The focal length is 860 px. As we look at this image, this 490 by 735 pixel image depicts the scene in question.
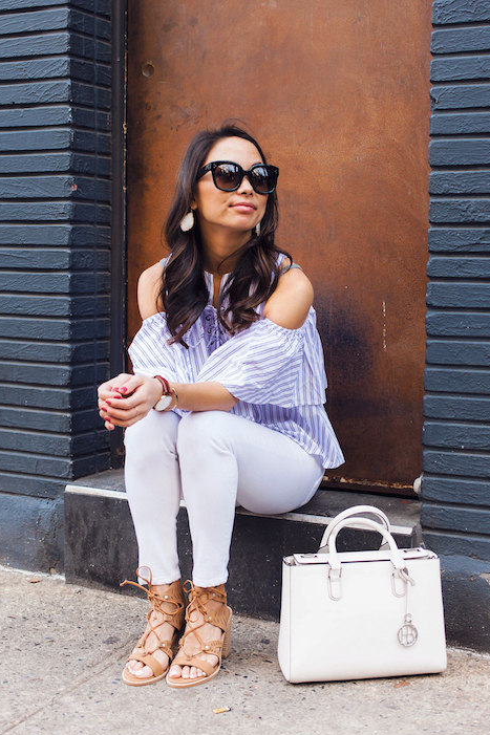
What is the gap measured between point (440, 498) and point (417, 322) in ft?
2.40

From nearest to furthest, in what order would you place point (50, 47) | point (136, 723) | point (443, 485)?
point (136, 723) < point (443, 485) < point (50, 47)

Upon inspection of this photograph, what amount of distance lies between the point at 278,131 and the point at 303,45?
0.34 meters

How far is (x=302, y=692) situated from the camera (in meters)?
2.56

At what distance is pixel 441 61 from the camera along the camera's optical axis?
8.84 ft

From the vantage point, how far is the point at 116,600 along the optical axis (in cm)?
334

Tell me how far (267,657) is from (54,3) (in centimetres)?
260

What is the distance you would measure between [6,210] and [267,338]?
1.47m

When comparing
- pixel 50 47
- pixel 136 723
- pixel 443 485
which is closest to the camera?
pixel 136 723

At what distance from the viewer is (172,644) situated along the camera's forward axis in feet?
9.18

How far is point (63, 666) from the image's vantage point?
9.05ft

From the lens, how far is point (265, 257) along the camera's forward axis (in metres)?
2.94

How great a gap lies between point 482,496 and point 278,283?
0.97 metres

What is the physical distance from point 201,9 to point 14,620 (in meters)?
2.52

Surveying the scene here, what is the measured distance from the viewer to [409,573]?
8.26 ft

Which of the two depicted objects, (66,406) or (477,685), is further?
(66,406)

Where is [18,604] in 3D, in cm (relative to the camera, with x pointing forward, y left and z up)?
(329, 85, -89)

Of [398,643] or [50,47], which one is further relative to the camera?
[50,47]

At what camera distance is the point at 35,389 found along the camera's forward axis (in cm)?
361

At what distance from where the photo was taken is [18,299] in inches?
142

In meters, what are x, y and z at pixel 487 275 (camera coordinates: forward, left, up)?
(2.69, -0.77, 0.29)

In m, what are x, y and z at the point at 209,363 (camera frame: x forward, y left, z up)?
(2.81, 0.12, 0.01)

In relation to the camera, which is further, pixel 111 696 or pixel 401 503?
pixel 401 503
